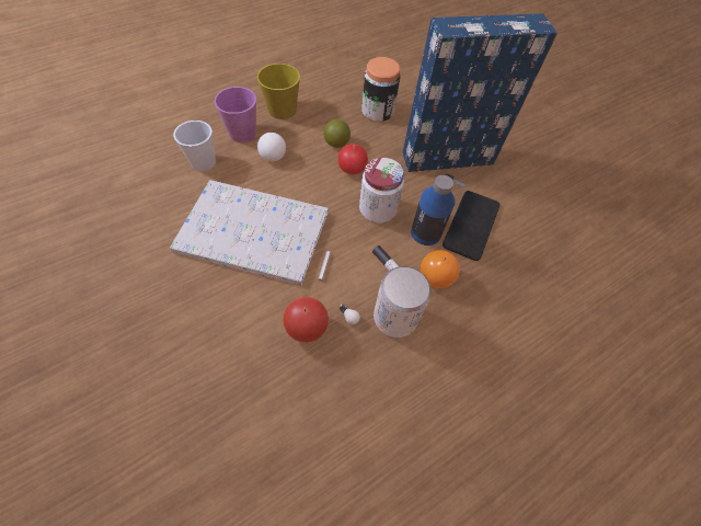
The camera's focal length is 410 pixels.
From where this photo was taken, how far away is the book at (252, 231)?
(1) 41.0 cm (2) 73.4 cm
=> 2
In this picture, how far from the camera is the can at (401, 300)?
(1) 119.9 cm (2) 57.2 cm (3) 27.3 cm (4) 13.0 cm
=> 2
Straight-line distance, the can at (401, 300) to the point at (378, 10)?
(1) 97.5 cm (2) 52.3 cm
=> 1
The bottle at (433, 212) is how far from the camera?
(1) 67.3 cm (2) 46.9 cm
=> 1
Is the gap between the camera and the ball at (272, 147) smaller than 40 cm?
(1) No (2) Yes
=> 1
Is the point at (502, 123) located more distant from the camera compared to the point at (99, 112)?
(1) No (2) Yes
=> 1
What is the distance between the ball at (272, 147) and the point at (58, 320), measured point to point?
(1) 47.0 cm (2) 65.9 cm
=> 1
what is distance of the point at (238, 336) to the camera
(1) 64.8 cm (2) 128.8 cm
=> 1
